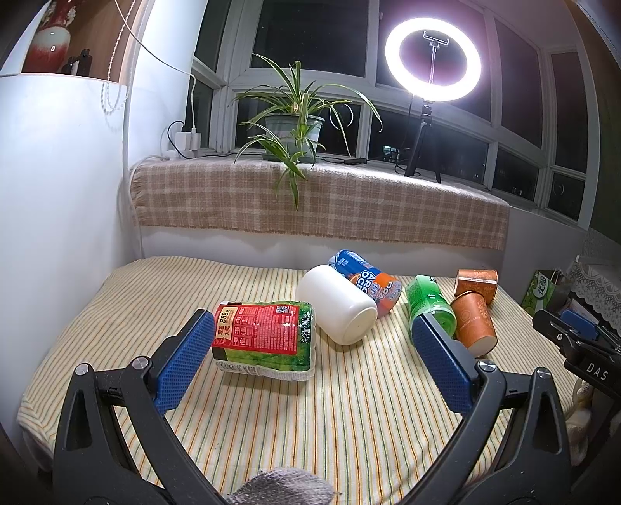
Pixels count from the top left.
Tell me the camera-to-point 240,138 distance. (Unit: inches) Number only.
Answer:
43.9
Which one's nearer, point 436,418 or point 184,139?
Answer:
point 436,418
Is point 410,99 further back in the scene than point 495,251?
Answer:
Yes
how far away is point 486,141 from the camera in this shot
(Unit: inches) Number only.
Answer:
43.6
